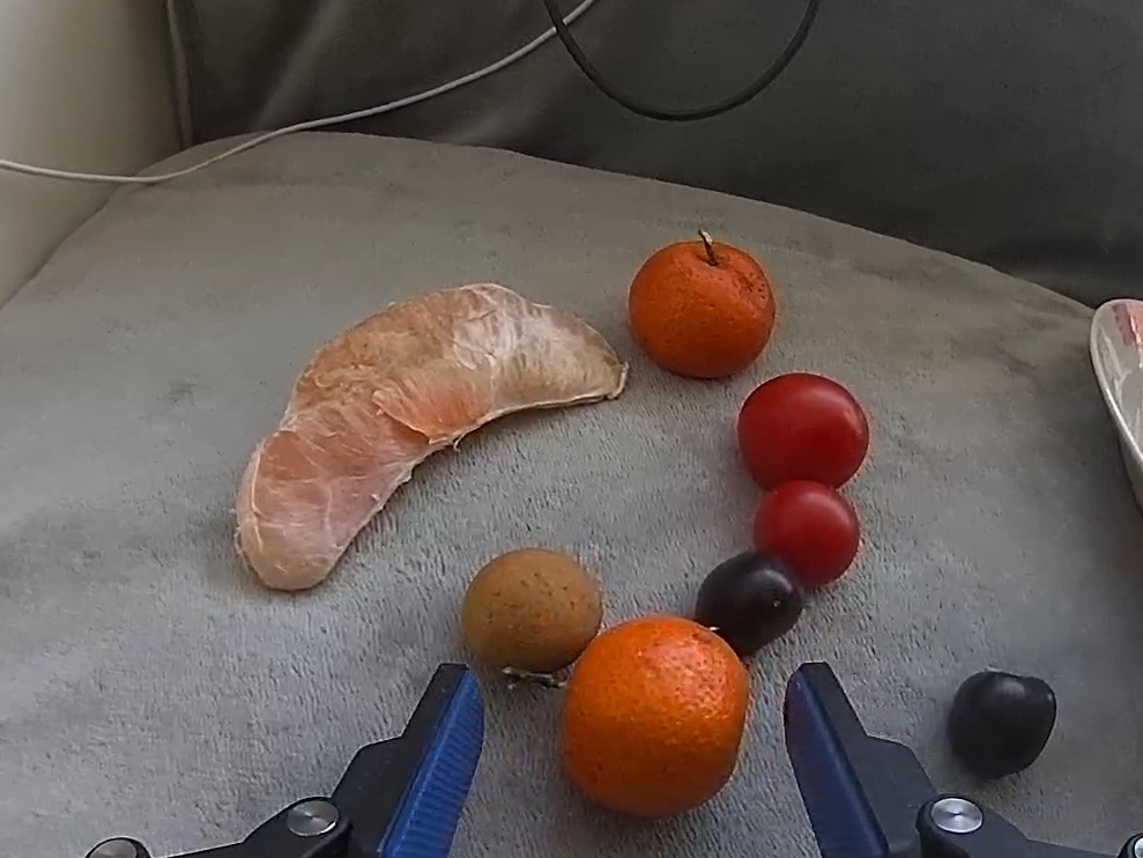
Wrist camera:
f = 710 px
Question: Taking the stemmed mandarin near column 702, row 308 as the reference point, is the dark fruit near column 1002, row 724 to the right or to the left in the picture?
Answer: right

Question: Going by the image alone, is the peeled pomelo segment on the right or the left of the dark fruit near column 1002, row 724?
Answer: left

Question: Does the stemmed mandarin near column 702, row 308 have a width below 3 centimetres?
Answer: no

